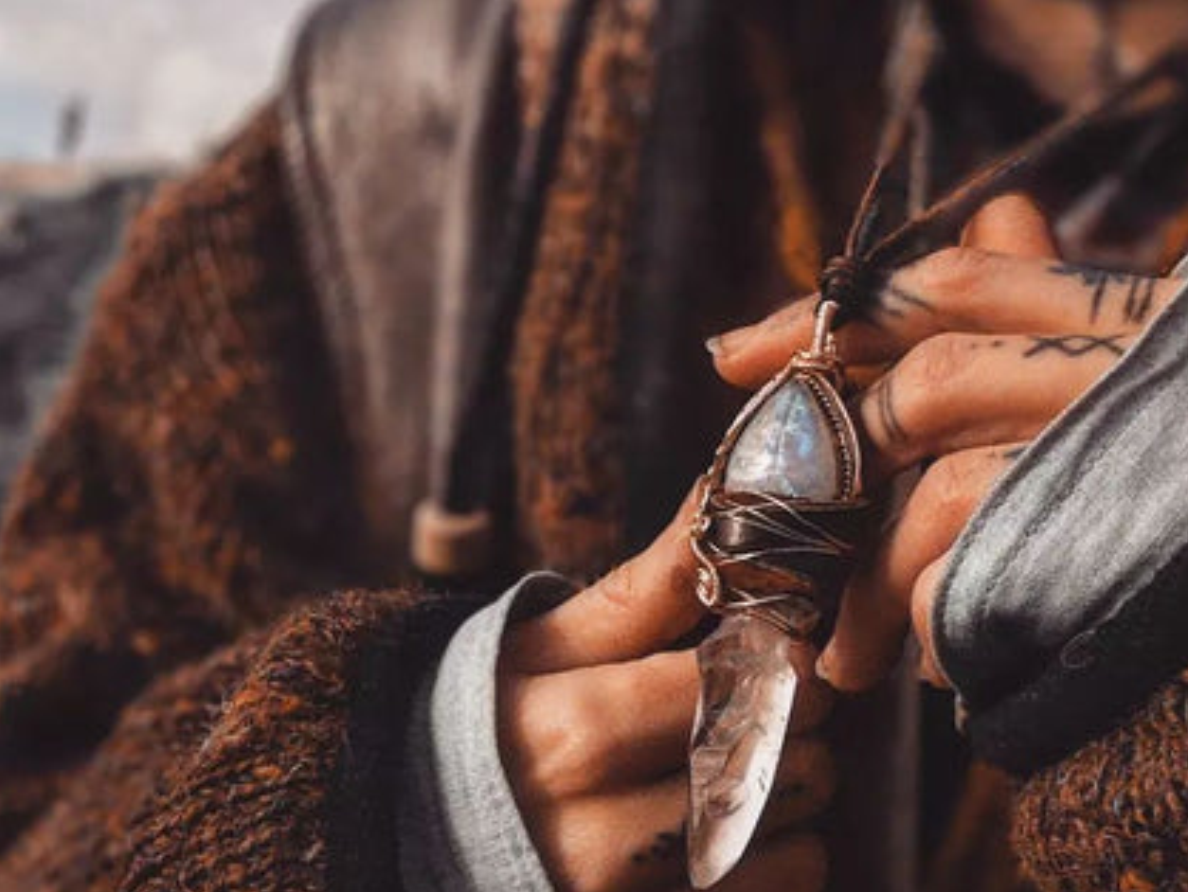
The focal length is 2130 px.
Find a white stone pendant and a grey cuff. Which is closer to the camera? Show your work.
White stone pendant: pixel (751, 632), depth ≈ 34.1 cm
Grey cuff: pixel (501, 879), depth ≈ 38.3 cm
Compare the depths: 34.1 < 38.3
Answer: white stone pendant
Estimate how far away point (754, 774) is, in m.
0.341
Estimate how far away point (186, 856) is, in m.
0.392
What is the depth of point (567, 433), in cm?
47.7
